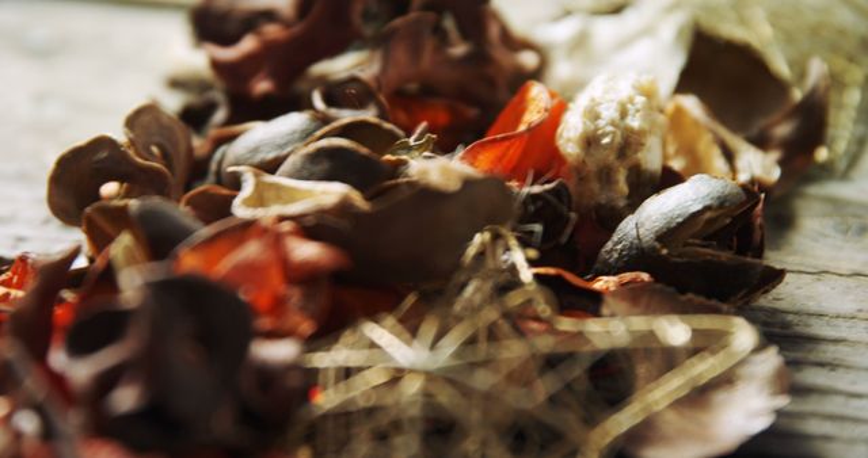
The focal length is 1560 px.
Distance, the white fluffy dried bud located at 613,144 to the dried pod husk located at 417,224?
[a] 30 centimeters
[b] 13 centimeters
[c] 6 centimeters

c

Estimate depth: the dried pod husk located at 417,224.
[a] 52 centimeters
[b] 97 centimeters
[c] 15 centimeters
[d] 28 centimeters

d

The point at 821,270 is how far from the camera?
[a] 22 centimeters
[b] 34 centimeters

b

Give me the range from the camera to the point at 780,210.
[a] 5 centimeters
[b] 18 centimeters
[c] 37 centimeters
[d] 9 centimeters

c

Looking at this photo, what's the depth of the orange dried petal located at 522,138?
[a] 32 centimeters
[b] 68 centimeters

a

